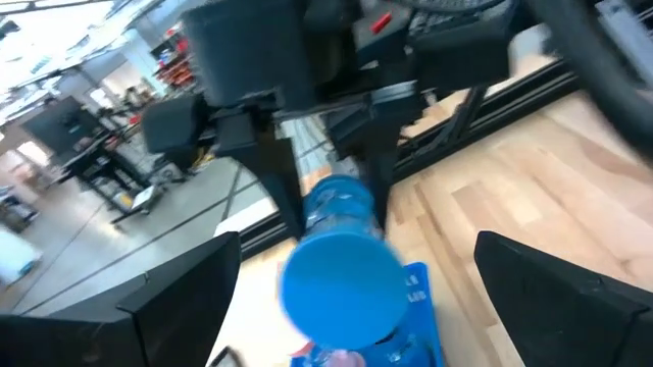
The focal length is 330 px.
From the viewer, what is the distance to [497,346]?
29.9 cm

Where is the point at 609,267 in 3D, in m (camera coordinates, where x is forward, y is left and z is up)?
(0.297, -0.255, -0.074)

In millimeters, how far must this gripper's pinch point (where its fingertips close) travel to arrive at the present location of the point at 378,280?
13

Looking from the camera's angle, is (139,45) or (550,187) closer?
(550,187)

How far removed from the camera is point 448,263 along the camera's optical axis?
38.9 centimetres

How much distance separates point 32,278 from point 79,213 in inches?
43.08

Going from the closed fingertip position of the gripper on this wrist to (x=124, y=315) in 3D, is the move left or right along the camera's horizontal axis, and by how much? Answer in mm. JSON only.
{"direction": "left", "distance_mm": 45}

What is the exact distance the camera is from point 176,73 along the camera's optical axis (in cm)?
493.0

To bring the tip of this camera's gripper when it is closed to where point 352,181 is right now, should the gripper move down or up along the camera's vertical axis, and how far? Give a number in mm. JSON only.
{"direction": "up", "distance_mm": 22}

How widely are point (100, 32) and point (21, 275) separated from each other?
360.2cm

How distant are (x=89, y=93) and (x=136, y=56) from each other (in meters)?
0.825

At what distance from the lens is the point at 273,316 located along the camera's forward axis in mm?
475

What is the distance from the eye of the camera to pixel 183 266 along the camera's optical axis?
0.252 feet

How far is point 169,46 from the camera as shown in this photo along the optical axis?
15.640ft

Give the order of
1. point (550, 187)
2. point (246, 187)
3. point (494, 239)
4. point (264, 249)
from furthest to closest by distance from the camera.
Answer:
1. point (246, 187)
2. point (264, 249)
3. point (550, 187)
4. point (494, 239)

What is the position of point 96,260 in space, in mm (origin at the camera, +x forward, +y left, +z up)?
(3630, 2588, -822)

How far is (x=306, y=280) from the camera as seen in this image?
107 millimetres

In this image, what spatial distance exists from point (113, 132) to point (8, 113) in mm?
1912

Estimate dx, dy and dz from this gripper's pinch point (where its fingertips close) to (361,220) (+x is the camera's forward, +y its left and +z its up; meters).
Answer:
(0.030, -0.003, 0.005)

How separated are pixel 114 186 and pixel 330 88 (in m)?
4.765

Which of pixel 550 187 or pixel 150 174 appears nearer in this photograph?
pixel 550 187

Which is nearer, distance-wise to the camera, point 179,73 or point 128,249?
point 128,249

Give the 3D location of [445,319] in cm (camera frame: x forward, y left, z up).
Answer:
(34.3, -12.1, -13.9)

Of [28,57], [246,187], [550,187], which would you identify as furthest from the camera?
[28,57]

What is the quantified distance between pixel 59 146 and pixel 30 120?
312 millimetres

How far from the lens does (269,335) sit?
0.453 metres

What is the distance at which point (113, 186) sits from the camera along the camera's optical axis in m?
4.099
